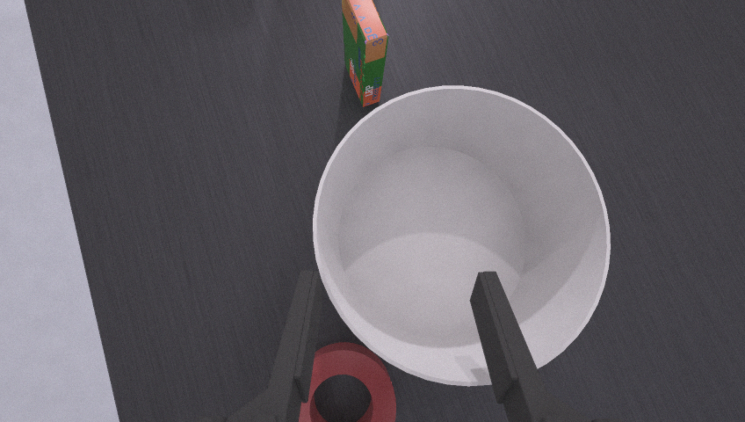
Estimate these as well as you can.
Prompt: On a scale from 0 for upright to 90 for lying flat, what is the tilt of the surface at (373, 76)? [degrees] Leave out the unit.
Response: 0

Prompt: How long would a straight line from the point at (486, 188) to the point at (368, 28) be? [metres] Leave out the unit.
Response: 0.115

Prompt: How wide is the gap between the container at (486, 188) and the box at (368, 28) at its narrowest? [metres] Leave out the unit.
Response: 0.029

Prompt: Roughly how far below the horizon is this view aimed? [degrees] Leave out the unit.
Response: 80

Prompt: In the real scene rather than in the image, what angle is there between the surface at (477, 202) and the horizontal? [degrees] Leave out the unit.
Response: 0

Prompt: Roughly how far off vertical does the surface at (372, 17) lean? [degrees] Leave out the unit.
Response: 90

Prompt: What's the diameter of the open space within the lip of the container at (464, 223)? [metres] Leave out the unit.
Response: 0.128

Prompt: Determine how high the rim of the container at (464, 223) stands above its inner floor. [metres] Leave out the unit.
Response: 0.058

